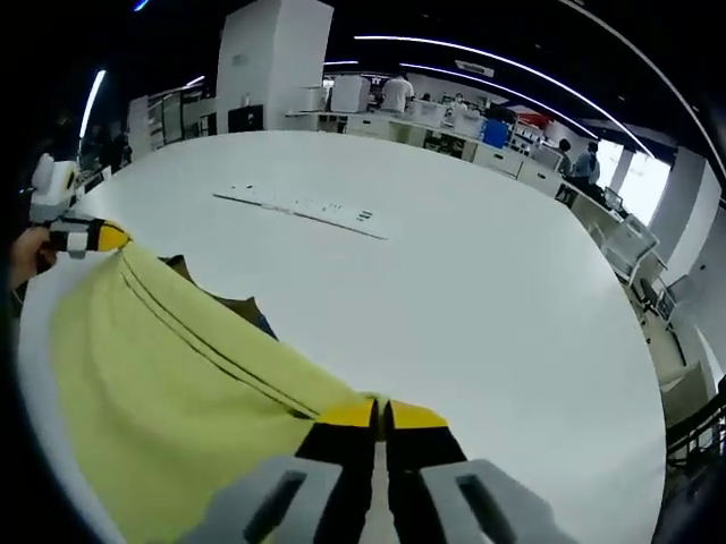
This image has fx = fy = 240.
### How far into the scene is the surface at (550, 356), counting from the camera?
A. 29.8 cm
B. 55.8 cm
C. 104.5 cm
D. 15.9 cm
D. 15.9 cm

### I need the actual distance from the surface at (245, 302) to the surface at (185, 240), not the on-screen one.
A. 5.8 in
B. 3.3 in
A. 5.8 in

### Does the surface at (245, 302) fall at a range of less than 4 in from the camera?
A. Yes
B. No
B. No

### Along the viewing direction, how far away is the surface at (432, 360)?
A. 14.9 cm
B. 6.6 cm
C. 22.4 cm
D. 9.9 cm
A. 14.9 cm

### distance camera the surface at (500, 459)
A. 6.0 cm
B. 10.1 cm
B. 10.1 cm

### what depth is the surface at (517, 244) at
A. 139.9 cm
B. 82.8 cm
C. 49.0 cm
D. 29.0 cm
D. 29.0 cm

